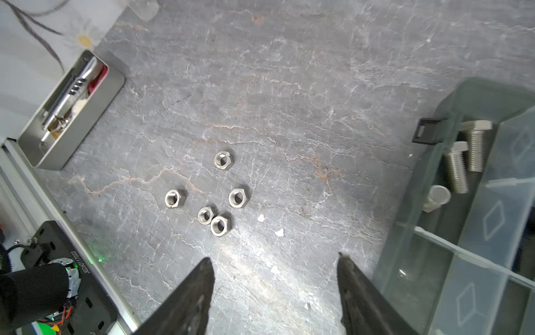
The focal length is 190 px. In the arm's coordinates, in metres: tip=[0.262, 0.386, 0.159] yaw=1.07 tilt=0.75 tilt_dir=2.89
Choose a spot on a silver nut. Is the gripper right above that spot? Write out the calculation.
Silver nut: pixel (205, 215)
Going straight down, the gripper lands at: (298, 238)
Offset right in the picture: about -0.128 m
Offset up in the picture: about 0.024 m
Picture right, in the arm's axes = (cos(yaw), sin(yaw)) = (cos(1.07), sin(1.07)) = (0.480, 0.877)
Picture up, in the arm's axes = (-sin(yaw), cos(yaw)) = (-0.877, 0.480)
Move = offset right * picture right + offset up * picture up = -0.128 * (0.480, 0.877) + 0.024 * (-0.877, 0.480) = (-0.082, -0.101) m
Goal = tip + move = (0.262, 0.386) + (-0.082, -0.101) = (0.180, 0.285) m
Distance to move = sqrt((-0.082)^2 + (-0.101)^2) = 0.130 m
Lined up (within 0.02 m)? 0.130 >= 0.02, so no
